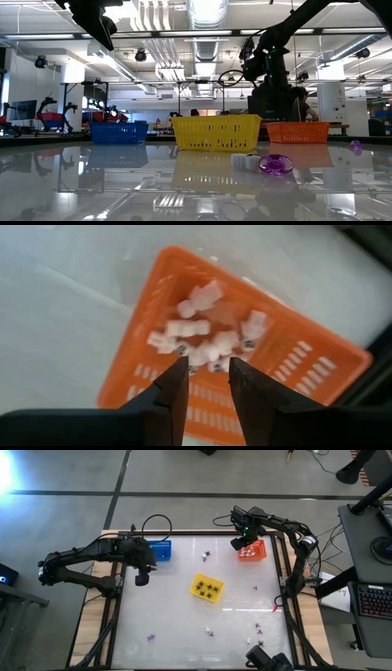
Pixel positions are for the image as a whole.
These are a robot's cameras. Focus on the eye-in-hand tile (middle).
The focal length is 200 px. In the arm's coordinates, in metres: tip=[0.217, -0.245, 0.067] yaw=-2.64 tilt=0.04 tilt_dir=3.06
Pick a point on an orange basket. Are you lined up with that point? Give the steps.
Orange basket: pixel (309, 369)
Spot straight below the gripper: (205, 332)
Error right in the picture ≈ 0.087 m
Error up in the picture ≈ -0.029 m
Picture right, in the arm's axes = (cos(yaw), sin(yaw)) = (cos(-2.64), sin(-2.64)) = (-0.877, -0.481)
Picture up, in the arm's axes = (-sin(yaw), cos(yaw)) = (0.481, -0.877)
Move = error right · picture right + error up · picture up = 0.087 · (-0.877, -0.481) + (-0.029) · (0.481, -0.877) = (-0.090, -0.016) m
Target = tip + move = (0.217, -0.245) + (-0.090, -0.016) = (0.127, -0.261) m
Distance to move = √((-0.090)² + (-0.016)²) = 0.091 m
Lined up (within 0.02 m)? 0.091 ≥ 0.02, so no
